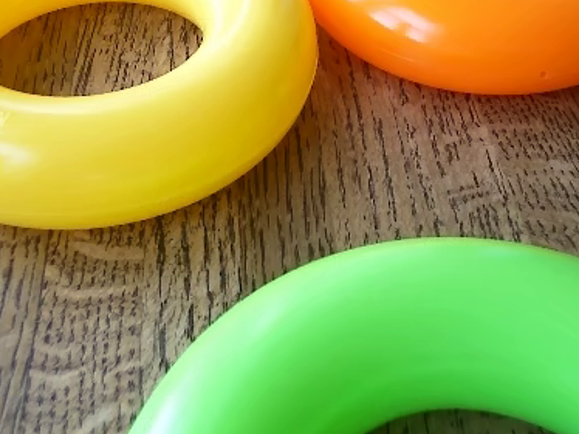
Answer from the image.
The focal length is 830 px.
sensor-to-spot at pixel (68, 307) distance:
0.140 m
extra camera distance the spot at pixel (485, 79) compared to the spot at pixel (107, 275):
0.025 m
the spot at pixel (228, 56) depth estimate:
0.148 m
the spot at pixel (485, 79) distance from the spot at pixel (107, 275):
0.086 m
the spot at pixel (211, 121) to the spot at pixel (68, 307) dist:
0.040 m
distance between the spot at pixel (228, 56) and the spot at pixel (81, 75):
0.047 m
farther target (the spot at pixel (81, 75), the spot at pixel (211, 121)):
the spot at pixel (81, 75)
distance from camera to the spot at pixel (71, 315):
0.139 m
